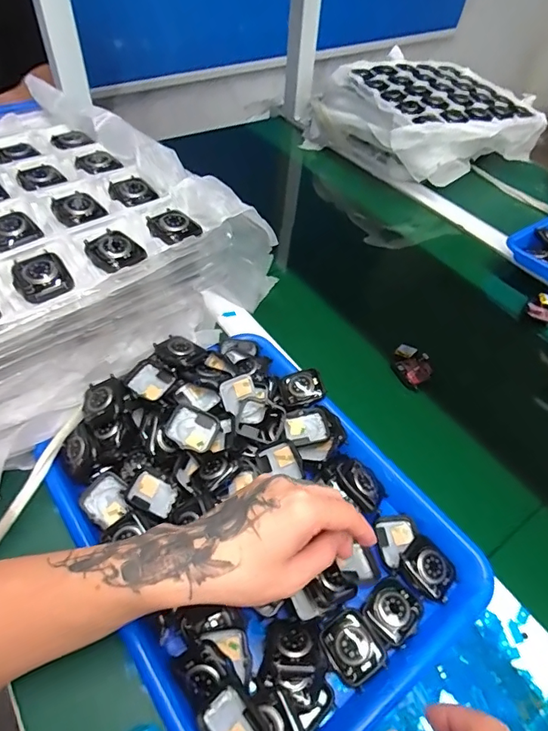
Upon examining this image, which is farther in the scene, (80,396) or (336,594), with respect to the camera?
(80,396)

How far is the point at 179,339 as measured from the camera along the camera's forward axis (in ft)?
1.504

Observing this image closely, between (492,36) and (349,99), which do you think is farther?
(492,36)

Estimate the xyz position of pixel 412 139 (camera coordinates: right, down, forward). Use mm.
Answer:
(213, -347, 713)

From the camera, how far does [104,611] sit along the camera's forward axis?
277 mm

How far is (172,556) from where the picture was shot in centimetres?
28.3

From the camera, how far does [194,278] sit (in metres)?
0.417

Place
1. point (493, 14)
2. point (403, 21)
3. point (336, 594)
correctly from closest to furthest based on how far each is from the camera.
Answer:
point (336, 594)
point (403, 21)
point (493, 14)

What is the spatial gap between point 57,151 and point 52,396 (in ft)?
0.842

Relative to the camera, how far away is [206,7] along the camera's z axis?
111.0 centimetres

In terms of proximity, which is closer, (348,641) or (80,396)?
(348,641)

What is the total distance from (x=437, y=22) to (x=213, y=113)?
0.894 metres

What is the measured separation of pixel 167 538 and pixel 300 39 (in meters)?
0.873

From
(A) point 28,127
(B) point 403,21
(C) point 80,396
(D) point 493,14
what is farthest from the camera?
(D) point 493,14

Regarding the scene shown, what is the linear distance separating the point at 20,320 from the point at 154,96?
4.334 ft

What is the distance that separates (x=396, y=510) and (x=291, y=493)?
0.153 m

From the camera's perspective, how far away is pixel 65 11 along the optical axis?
72.8 cm

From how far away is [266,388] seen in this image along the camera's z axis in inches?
17.49

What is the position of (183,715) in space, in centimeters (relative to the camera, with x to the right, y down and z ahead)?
(-5.8, 22.5, 29.3)

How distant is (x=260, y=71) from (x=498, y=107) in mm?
905

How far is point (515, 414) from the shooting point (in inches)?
40.79

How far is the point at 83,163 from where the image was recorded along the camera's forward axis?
46.1 cm

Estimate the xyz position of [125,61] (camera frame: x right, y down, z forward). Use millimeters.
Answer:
(-379, -776, 1186)
